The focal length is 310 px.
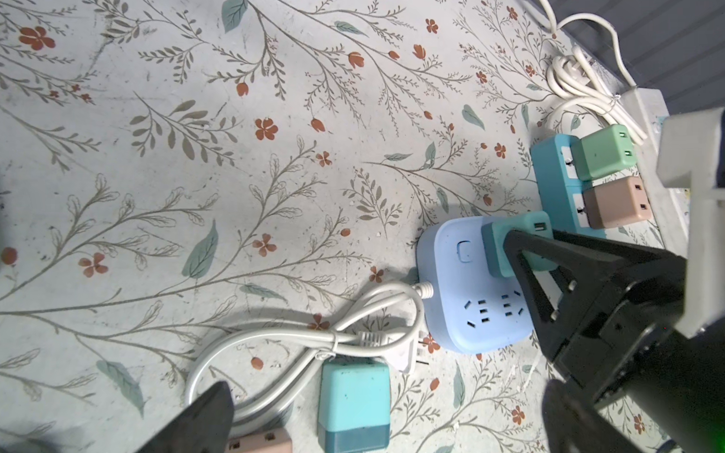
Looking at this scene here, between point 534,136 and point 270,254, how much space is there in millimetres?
318

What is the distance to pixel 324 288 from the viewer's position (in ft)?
0.74

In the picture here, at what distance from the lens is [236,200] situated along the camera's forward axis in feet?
0.71

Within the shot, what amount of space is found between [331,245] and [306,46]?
15.5 centimetres

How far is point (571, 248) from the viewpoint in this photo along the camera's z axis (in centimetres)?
17.1

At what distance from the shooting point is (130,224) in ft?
0.63

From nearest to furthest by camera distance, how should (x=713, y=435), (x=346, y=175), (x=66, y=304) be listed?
(x=713, y=435) → (x=66, y=304) → (x=346, y=175)

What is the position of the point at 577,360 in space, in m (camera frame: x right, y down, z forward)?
(0.110, 0.064, 0.151)

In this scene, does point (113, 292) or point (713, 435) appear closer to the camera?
point (713, 435)

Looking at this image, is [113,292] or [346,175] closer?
[113,292]

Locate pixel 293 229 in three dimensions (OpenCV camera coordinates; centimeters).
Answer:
(-4.8, 0.2, 22.5)

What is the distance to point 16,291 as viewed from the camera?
0.17m

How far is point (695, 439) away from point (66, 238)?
31.5cm

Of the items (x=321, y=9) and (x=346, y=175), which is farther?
(x=321, y=9)

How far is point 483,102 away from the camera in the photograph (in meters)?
0.33

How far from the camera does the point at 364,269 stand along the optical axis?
23.9 centimetres

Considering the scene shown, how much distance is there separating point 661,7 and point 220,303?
63.6cm

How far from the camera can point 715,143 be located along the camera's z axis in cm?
11.3

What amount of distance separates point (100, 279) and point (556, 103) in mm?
473

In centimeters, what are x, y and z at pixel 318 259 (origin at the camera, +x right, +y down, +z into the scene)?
(-3.0, 2.2, 22.8)

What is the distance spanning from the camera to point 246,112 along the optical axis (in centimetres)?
23.0

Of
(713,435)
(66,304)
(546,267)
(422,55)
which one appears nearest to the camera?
(713,435)

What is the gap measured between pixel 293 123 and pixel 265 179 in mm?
48
